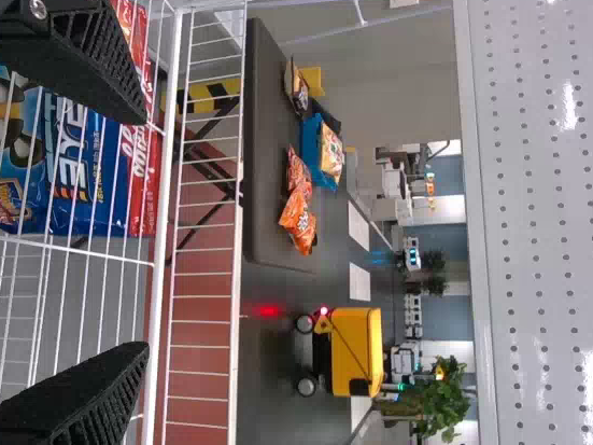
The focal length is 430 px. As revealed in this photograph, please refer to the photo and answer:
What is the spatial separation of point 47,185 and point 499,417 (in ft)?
1.588

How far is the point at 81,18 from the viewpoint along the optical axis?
0.107 metres

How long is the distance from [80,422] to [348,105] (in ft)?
6.599

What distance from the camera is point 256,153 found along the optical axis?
1.265 metres

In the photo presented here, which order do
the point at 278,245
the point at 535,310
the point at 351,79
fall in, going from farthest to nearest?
the point at 351,79, the point at 278,245, the point at 535,310

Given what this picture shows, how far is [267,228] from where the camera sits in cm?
128.8

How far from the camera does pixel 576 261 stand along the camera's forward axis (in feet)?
1.182

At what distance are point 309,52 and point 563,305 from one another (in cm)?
164.1

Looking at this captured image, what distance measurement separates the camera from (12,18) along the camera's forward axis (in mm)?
89

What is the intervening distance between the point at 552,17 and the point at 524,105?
96 millimetres

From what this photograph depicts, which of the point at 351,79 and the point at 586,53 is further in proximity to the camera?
the point at 351,79

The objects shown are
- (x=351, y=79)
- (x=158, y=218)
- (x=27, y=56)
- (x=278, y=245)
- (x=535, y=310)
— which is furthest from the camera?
(x=351, y=79)

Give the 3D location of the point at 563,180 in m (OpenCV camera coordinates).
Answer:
(0.245, -0.039, 0.377)

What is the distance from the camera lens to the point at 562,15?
1.335 feet

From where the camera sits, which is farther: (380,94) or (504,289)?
(380,94)

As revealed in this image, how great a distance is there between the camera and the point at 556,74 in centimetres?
39.7

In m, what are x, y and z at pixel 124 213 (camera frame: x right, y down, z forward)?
(-0.195, -0.010, 0.491)

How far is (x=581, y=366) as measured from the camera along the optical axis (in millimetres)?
342

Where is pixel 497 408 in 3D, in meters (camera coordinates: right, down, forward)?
(0.175, 0.163, 0.355)

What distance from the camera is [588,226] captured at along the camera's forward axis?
363 mm

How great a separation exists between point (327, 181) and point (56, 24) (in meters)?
1.620

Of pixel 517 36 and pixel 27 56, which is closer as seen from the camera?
pixel 27 56
